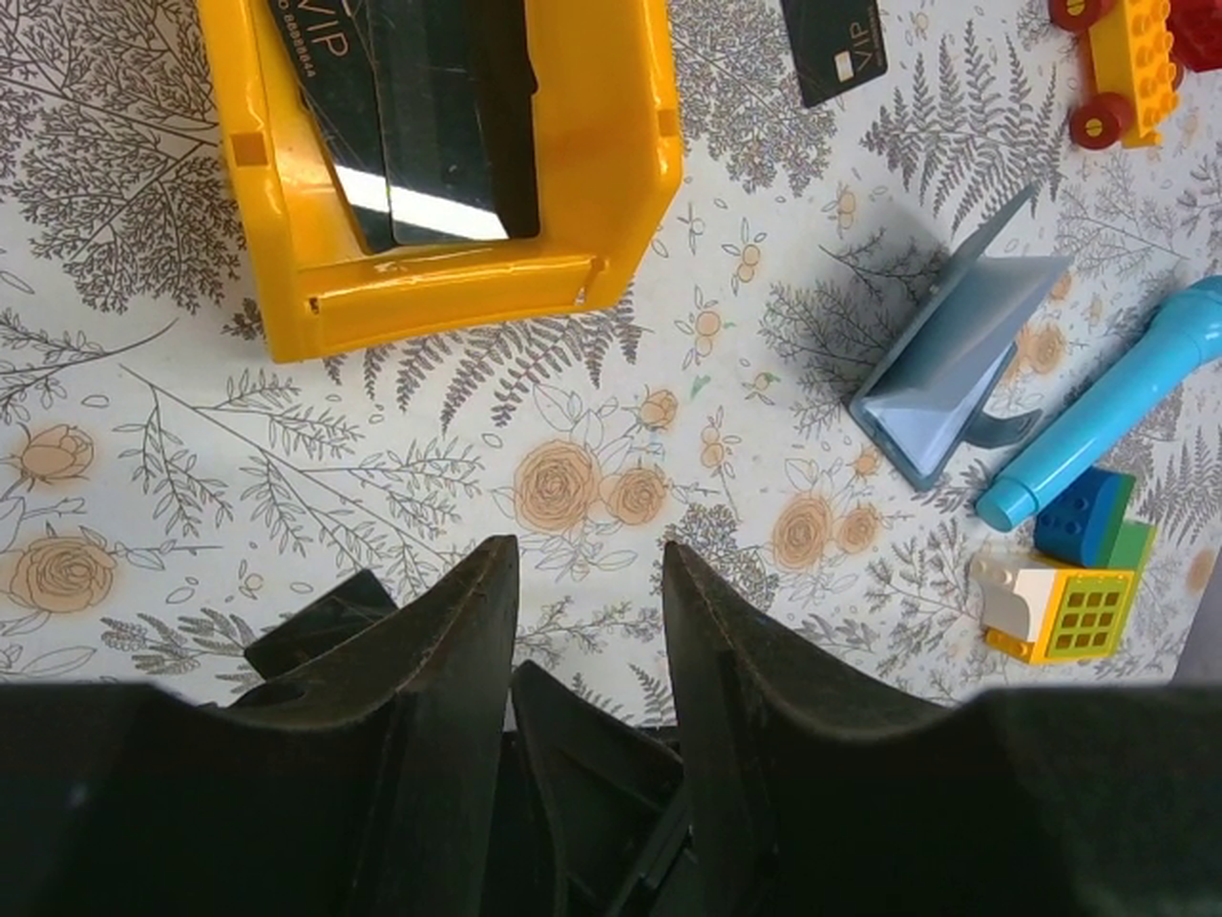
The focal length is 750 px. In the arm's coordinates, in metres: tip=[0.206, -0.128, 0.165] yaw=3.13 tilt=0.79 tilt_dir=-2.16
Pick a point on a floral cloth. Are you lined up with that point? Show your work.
Floral cloth: at (193, 486)
Where the gripper would land if lowered vertically: (393, 426)
Gap right in the picture ~ -0.068 m
Gap up in the picture ~ -0.015 m
Picture right, in the arm's axes = (cos(yaw), sin(yaw)) = (cos(3.13), sin(3.13)) = (-1.000, 0.012)
Picture up, in the arm's axes = (-sin(yaw), cos(yaw)) = (-0.012, -1.000)
Move = gap right * picture right + gap up * picture up = -0.068 * (-1.000, 0.012) + (-0.015) * (-0.012, -1.000) = (0.068, 0.014) m
New position = tip + move = (0.206, -0.128) + (0.068, 0.014) = (0.274, -0.114) m
Distance to move = sqrt(0.068**2 + 0.014**2) = 0.069 m
Lined up (within 0.02 m)? 0.069 >= 0.02, so no
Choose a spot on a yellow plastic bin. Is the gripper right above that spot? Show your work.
Yellow plastic bin: at (608, 148)
Where the gripper would land if lowered vertically: (393, 426)
Gap right in the picture ~ 0.057 m
Gap up in the picture ~ 0.094 m
Picture right, in the arm's axes = (cos(yaw), sin(yaw)) = (cos(3.13), sin(3.13)) = (-1.000, 0.012)
Picture up, in the arm's axes = (-sin(yaw), cos(yaw)) = (-0.012, -1.000)
Move = gap right * picture right + gap up * picture up = 0.057 * (-1.000, 0.012) + 0.094 * (-0.012, -1.000) = (-0.058, -0.093) m
New position = tip + move = (0.206, -0.128) + (-0.058, -0.093) = (0.148, -0.221) m
Distance to move = sqrt((-0.058)**2 + (-0.093)**2) = 0.110 m
Lined up (within 0.02 m)? 0.110 >= 0.02, so no
